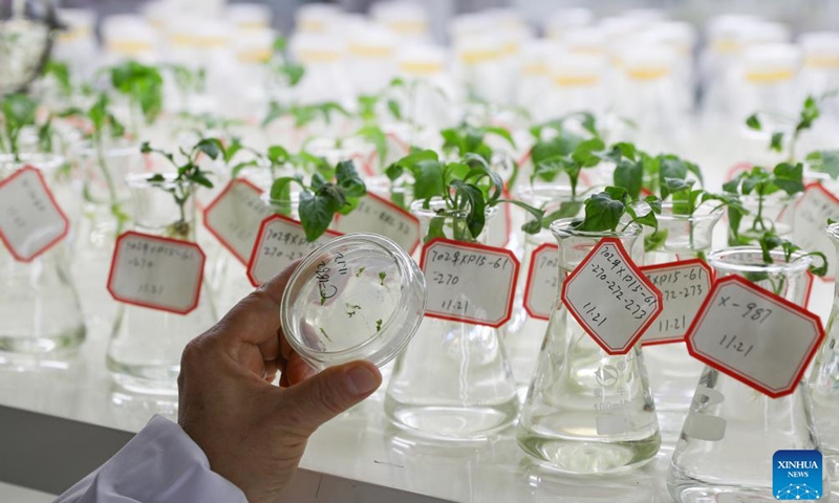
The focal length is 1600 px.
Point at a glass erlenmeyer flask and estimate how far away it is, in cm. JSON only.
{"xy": [586, 385], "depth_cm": 83.2}
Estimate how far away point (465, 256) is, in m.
0.878
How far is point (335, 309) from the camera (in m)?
0.801
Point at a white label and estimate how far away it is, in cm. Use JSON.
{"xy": [755, 336], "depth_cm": 77.5}
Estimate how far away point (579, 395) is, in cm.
83.2
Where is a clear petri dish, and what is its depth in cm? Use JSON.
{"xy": [353, 302], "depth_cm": 79.9}
